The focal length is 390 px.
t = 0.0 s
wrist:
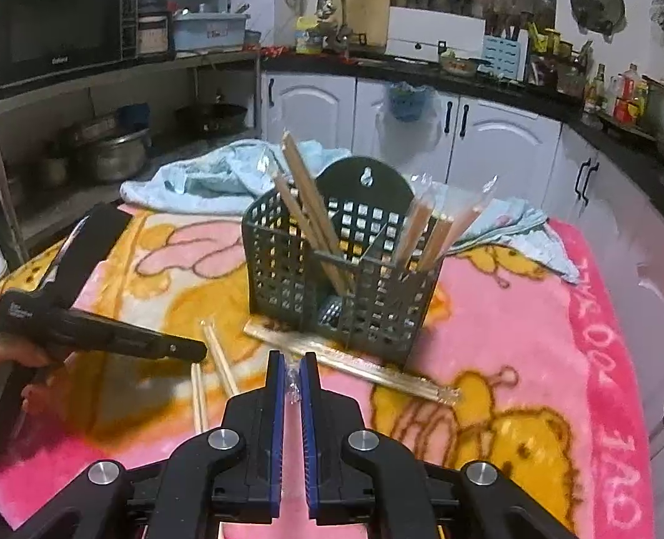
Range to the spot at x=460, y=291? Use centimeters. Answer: Approx. 45.2 cm
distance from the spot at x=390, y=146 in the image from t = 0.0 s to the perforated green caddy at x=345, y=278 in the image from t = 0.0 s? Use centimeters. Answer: Approx. 127.2 cm
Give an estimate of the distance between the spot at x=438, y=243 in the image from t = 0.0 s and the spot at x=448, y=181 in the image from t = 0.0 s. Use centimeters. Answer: Approx. 132.0 cm
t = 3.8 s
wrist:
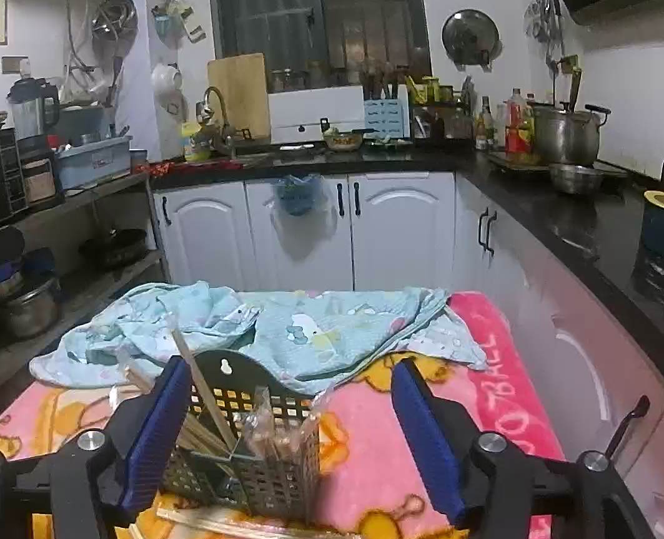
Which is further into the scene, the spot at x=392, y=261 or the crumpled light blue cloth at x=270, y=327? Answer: The spot at x=392, y=261
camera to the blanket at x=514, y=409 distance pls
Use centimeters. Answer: Approx. 42.8 cm
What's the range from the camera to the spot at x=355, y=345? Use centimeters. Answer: Approx. 56.8 cm
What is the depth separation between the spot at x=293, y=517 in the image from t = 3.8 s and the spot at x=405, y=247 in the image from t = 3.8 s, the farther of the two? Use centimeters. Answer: Approx. 117.5 cm
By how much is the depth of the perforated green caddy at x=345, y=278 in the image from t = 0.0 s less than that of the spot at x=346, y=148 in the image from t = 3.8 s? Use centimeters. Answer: 135.4 cm
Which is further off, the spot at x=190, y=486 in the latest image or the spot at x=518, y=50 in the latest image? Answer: The spot at x=518, y=50 in the latest image
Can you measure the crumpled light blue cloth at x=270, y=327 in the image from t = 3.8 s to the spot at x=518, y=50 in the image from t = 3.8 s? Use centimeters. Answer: Approx. 186.7 cm
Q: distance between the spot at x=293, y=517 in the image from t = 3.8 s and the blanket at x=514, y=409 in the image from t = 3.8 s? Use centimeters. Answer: Approx. 29.7 cm
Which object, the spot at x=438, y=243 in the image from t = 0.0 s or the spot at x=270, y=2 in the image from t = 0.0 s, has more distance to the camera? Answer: The spot at x=270, y=2 in the image from t = 0.0 s
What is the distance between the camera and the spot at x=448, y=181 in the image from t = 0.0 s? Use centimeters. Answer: Approx. 146.7 cm
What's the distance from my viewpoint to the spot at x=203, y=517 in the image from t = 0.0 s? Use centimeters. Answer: Approx. 5.6 cm
